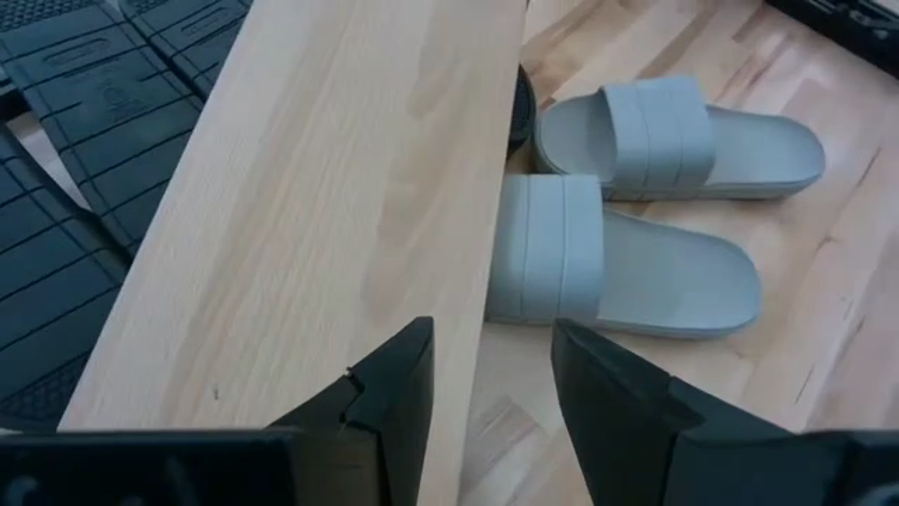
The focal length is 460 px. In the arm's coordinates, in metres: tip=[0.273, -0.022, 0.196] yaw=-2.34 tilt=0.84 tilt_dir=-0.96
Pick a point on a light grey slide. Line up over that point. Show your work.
Light grey slide: at (728, 155)
Spot straight below the gripper: (406, 430)
Gap right in the image ≈ 0.242 m
Gap up in the image ≈ 0.206 m
Image right, in the arm's axes = (cos(yaw), sin(yaw)) = (cos(-2.34), sin(-2.34)) = (-0.696, -0.718)
Image up, in the arm's axes = (-sin(yaw), cos(yaw)) = (0.718, -0.696)
Move = gap right × image right + gap up × image up = 0.242 × (-0.696, -0.718) + 0.206 × (0.718, -0.696) = (-0.021, -0.317) m
New position = tip + move = (0.273, -0.022) + (-0.021, -0.317) = (0.252, -0.339) m
Distance to move = √((-0.021)² + (-0.317)²) = 0.318 m
Already lined up (within 0.02 m)? 0.318 ≥ 0.02, so no
